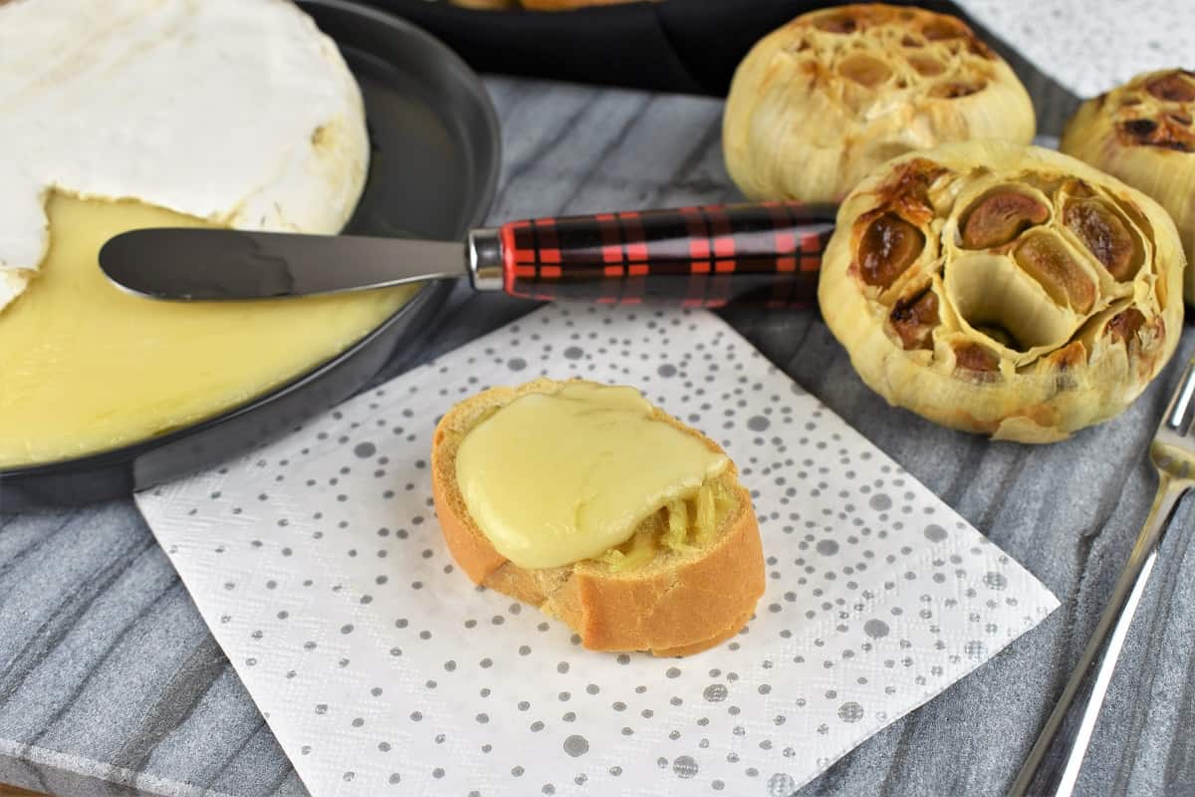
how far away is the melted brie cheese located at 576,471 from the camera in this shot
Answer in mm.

332 mm

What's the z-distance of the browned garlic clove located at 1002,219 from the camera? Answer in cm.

36.7 cm

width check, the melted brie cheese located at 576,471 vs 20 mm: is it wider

yes

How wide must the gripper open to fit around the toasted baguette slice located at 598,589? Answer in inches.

1.7 in

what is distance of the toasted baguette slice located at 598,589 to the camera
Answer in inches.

12.8 in

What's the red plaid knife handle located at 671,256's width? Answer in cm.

1.9 cm

